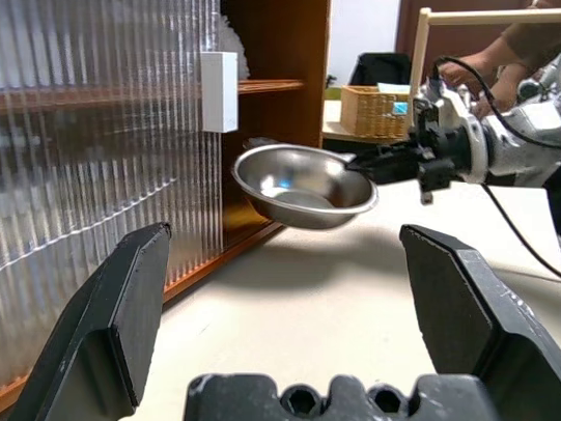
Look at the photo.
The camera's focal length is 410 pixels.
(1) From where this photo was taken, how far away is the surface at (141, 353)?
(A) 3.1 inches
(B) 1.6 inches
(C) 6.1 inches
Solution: A
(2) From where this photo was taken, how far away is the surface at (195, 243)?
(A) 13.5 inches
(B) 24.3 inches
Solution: A
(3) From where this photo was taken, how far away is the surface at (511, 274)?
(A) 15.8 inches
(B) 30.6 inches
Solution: A
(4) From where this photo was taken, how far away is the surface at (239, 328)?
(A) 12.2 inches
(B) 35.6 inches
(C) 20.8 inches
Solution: A
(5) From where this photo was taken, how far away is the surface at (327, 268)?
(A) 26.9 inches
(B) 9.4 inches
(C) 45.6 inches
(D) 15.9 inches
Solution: D
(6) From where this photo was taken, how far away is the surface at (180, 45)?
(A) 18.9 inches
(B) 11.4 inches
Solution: B
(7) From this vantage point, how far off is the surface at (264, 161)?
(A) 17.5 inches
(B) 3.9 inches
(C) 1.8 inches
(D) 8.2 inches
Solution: A
